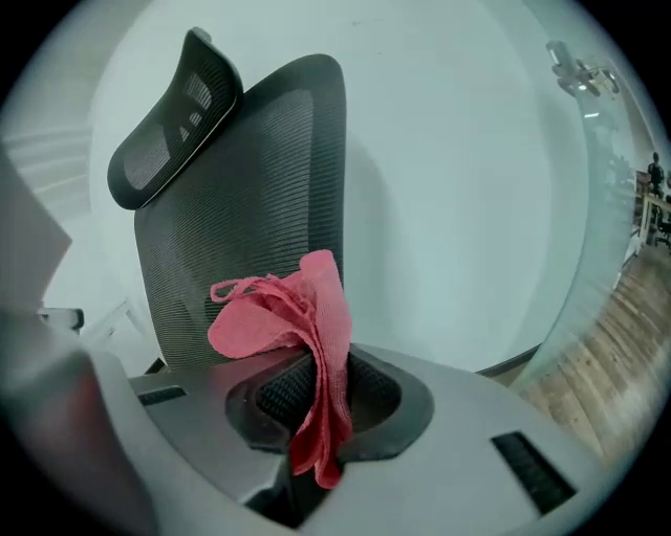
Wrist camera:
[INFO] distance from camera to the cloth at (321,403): 8 centimeters
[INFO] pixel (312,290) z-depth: 10 centimeters
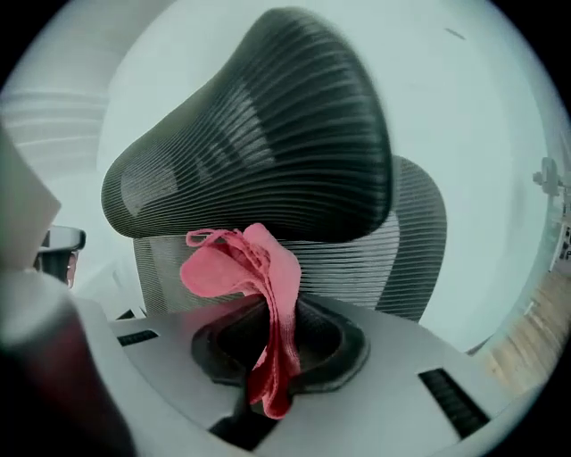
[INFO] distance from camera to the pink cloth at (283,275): 9 centimeters
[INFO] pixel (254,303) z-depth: 8 centimeters
